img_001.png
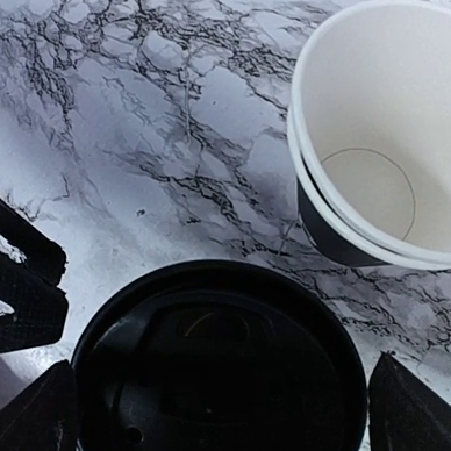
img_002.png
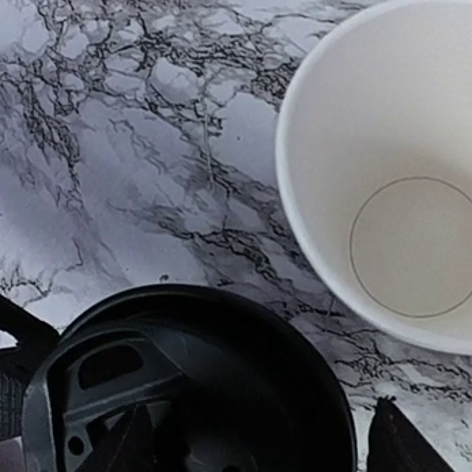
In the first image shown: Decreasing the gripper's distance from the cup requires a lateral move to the right.
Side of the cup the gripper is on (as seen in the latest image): left
